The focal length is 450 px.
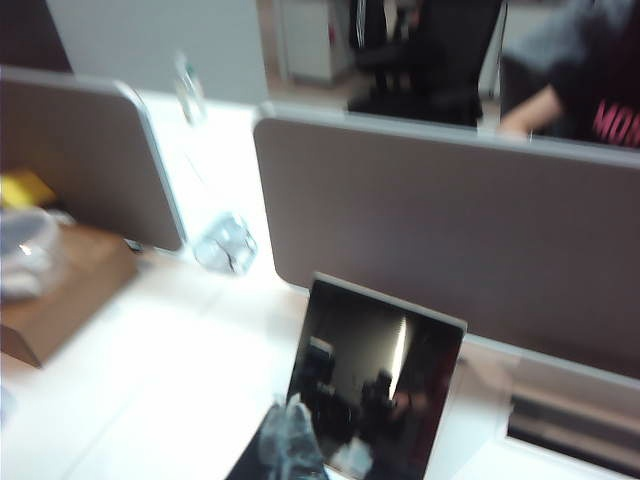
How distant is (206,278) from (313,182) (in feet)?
1.209

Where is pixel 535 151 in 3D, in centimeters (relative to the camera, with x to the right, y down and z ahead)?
(22.3, -9.3, 48.6)

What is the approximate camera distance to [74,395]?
0.700m

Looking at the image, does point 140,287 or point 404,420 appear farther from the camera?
point 140,287

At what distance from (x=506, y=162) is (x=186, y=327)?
1.903 feet

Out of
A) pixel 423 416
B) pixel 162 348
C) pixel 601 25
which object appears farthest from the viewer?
pixel 601 25

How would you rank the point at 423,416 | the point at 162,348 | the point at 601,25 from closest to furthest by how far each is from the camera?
the point at 423,416 → the point at 162,348 → the point at 601,25

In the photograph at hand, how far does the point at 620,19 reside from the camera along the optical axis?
1078mm

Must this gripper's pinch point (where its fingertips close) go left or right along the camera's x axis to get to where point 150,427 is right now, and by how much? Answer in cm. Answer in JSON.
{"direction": "left", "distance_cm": 24.0}

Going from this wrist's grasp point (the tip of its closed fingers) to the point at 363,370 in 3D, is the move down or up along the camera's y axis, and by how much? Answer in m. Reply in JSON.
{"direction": "down", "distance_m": 0.126}

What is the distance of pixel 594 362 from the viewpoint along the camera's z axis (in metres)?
0.634

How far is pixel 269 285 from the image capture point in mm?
864

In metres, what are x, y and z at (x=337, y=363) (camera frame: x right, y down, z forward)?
(0.015, 0.158, 0.576)

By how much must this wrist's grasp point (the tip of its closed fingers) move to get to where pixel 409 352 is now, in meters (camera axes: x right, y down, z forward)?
(0.108, 0.097, 0.441)

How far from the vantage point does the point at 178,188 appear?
1.137 metres

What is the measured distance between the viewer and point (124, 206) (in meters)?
0.855

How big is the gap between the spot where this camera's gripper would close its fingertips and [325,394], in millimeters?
516

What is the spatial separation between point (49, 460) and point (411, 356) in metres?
0.512

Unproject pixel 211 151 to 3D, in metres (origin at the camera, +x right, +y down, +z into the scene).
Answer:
(-0.321, -0.245, 1.278)

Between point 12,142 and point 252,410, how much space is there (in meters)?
0.677

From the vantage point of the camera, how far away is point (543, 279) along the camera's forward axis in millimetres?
582

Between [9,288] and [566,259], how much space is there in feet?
2.581

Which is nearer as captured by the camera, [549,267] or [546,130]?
[549,267]

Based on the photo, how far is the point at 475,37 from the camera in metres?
2.007

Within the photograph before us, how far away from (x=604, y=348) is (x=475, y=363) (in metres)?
0.174

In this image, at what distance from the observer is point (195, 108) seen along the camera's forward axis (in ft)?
4.723

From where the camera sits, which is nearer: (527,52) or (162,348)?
(162,348)
